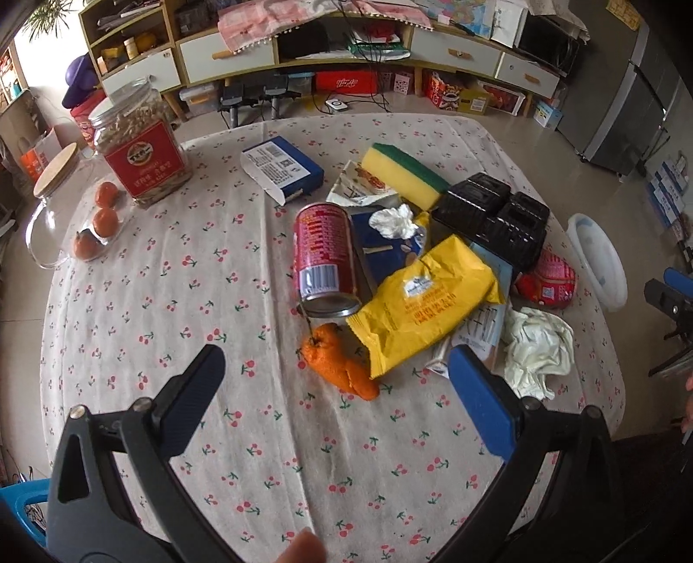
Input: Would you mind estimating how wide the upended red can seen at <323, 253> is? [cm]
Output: 4.5
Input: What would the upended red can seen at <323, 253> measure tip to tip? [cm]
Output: 9.4
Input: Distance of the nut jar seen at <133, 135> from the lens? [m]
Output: 0.195
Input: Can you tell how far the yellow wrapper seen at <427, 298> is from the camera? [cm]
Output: 19.2
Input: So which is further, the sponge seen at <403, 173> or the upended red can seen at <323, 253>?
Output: sponge
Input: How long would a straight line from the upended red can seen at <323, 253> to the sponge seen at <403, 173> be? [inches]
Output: 4.6
